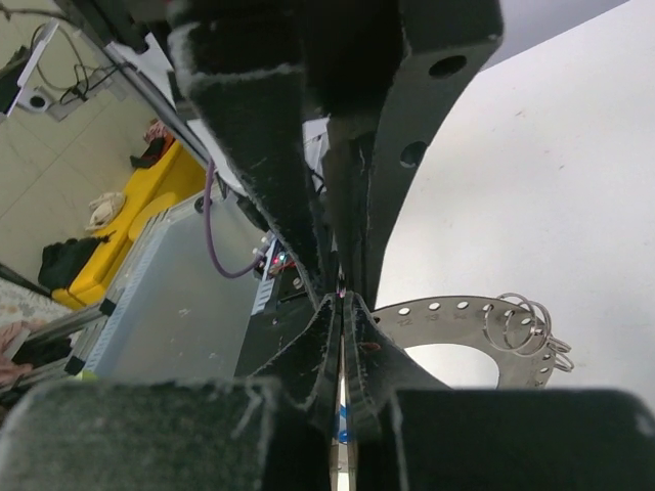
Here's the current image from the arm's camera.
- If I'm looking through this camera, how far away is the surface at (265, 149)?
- Around 3.8 inches.
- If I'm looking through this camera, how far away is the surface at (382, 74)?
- Around 3.5 inches.
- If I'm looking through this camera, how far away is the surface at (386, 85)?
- Around 3.6 inches.
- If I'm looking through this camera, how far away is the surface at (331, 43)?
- Around 3.6 inches.
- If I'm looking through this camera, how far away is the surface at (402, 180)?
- Around 4.8 inches.
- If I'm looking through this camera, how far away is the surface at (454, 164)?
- Around 22.2 inches.
